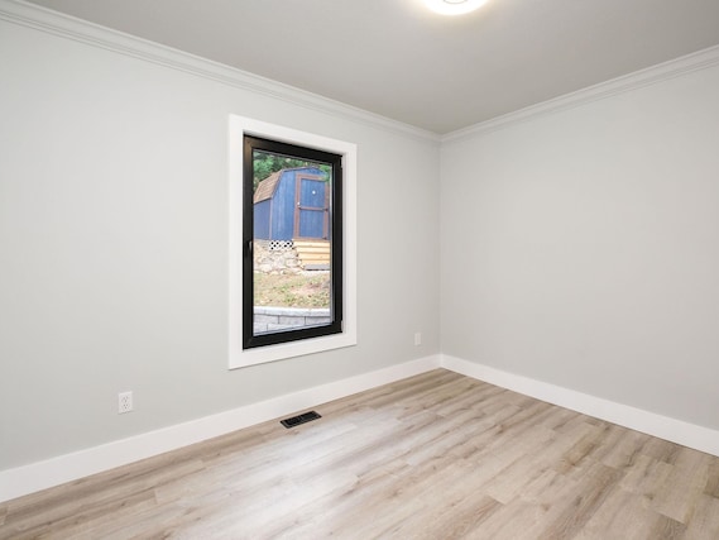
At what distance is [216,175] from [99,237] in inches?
31.2

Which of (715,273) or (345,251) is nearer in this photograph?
(715,273)

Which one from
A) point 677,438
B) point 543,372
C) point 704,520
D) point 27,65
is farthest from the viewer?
point 543,372

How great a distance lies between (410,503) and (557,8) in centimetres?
264

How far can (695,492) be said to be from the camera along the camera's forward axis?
184 centimetres

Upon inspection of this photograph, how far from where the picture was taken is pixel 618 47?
2173mm

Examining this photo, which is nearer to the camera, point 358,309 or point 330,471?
point 330,471

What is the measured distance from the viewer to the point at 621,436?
7.97ft

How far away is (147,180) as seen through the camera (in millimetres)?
2292

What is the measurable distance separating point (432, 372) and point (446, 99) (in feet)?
8.60

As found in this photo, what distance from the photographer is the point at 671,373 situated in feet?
7.82

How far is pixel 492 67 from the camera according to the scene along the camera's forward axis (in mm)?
2457

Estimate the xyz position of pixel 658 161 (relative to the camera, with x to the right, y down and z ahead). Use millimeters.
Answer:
(2063, -746, 2427)

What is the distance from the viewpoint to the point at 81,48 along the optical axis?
2093 millimetres

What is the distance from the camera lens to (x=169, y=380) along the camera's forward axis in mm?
2370

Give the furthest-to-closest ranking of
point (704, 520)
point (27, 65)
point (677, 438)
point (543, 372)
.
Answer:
point (543, 372) > point (677, 438) > point (27, 65) > point (704, 520)

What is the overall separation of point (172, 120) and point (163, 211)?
0.59 meters

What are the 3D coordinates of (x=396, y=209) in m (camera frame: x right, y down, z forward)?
(0.37, -0.59, 3.57)

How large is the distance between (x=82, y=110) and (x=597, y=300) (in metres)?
3.63

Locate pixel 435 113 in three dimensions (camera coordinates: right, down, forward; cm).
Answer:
(69, -142, 327)

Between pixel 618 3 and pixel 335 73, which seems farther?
pixel 335 73

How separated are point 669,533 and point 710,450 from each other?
3.37ft

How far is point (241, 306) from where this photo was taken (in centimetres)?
266
